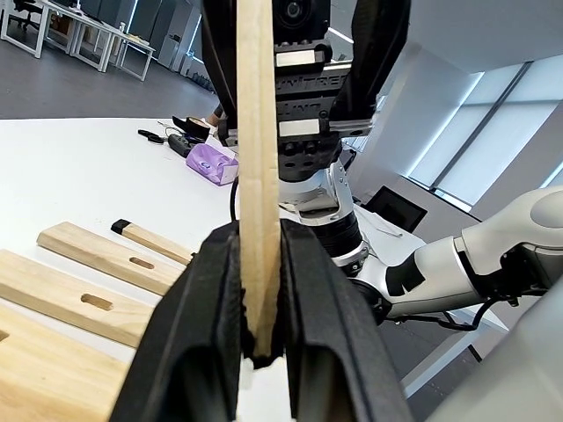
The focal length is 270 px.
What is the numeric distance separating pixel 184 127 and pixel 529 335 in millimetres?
969

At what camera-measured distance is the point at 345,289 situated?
0.201ft

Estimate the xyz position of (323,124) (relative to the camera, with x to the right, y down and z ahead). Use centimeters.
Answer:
(2.5, -5.5, 15.0)

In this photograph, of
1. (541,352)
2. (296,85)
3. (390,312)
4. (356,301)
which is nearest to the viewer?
(356,301)

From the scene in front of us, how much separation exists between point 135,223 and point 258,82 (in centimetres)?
40.6

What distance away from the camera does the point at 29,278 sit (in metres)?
0.241

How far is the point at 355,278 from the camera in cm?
35.5

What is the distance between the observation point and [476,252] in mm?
301

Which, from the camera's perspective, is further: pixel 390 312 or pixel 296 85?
pixel 390 312

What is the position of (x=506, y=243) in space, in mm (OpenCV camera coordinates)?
(240, 24, 280)

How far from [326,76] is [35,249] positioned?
0.345 m

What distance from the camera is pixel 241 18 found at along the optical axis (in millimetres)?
83

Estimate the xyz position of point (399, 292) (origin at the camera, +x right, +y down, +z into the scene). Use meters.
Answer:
(0.153, 0.090, 0.337)

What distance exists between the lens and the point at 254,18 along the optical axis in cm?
8.2

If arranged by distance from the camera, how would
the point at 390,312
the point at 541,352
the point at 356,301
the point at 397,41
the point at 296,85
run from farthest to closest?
the point at 390,312 → the point at 541,352 → the point at 296,85 → the point at 397,41 → the point at 356,301

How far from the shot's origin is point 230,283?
6.2cm

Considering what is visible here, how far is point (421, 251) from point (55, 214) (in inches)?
18.98

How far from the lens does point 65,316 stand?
235 mm

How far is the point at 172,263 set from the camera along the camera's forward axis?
0.380 m

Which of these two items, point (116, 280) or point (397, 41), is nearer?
point (397, 41)

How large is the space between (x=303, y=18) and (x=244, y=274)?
0.517ft

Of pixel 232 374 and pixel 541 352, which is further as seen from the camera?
pixel 541 352

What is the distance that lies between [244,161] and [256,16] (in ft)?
0.152
